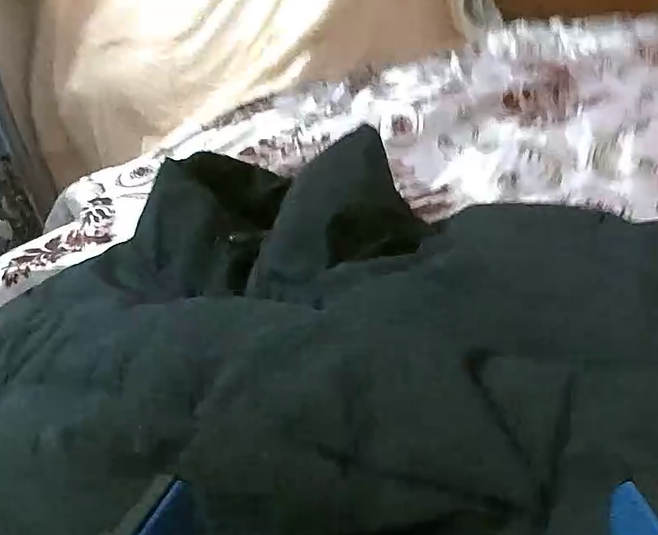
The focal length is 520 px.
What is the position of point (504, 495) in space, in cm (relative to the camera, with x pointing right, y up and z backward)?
(5.4, -7.1, -14.3)

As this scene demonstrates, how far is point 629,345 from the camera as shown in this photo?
0.580 feet

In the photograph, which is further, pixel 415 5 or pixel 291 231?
pixel 415 5

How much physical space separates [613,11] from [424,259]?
4.368ft

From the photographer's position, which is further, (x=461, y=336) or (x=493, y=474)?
(x=461, y=336)

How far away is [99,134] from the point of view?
1149mm

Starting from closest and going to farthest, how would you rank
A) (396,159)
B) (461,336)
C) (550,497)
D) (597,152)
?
(550,497)
(461,336)
(597,152)
(396,159)

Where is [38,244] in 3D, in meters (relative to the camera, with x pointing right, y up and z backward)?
(-0.369, 0.039, -0.583)

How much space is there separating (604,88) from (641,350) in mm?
528

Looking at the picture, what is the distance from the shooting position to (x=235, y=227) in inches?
15.18

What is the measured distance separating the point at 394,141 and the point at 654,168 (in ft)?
0.919

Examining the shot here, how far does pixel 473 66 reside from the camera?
970 mm

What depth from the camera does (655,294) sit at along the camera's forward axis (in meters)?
0.194

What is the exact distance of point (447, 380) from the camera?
0.608 ft

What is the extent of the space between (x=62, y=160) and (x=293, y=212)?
1.192 m

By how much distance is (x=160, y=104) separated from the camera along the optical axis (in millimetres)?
1102

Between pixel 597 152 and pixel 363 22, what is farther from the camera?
pixel 363 22

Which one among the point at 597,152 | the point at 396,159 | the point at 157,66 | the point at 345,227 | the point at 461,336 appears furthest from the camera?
the point at 157,66

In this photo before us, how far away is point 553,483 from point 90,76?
1.297m

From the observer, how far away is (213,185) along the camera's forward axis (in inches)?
16.06

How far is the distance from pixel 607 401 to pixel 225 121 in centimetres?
79.1

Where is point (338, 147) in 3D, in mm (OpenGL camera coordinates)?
(5, 82, -347)

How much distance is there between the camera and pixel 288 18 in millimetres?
1058
